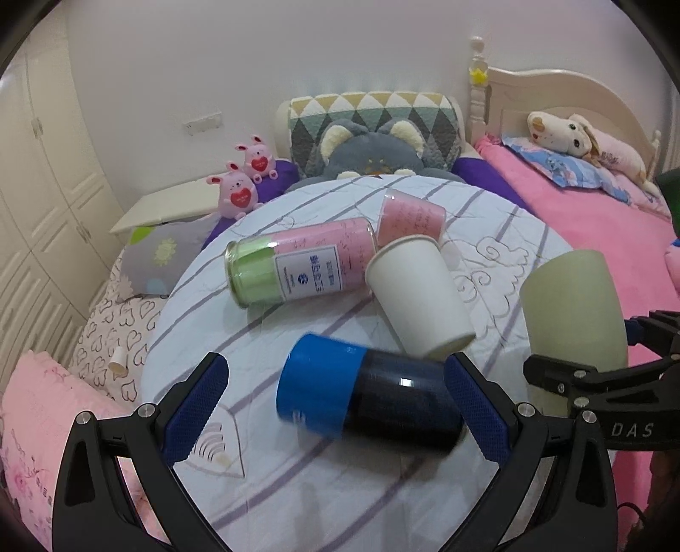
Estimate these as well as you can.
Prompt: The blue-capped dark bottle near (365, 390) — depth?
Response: It's roughly 5 in from the lens.

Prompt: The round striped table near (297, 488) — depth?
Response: It's roughly 5 in from the lens.

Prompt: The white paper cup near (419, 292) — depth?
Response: It's roughly 7 in from the lens.

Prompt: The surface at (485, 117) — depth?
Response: It's roughly 34 in from the lens.

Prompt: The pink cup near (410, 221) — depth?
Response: It's roughly 10 in from the lens.

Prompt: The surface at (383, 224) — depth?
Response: It's roughly 10 in from the lens.

